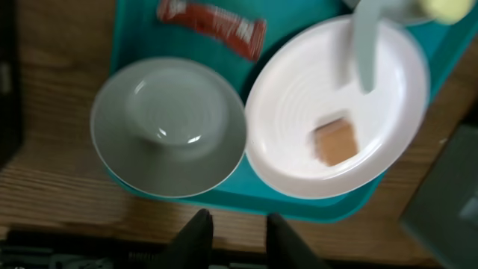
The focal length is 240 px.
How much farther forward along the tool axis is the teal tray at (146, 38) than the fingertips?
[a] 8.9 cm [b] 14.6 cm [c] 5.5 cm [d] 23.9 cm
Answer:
b
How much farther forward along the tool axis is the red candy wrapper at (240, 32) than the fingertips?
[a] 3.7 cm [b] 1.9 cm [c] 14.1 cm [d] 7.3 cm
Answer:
c
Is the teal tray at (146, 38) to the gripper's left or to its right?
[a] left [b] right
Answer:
a
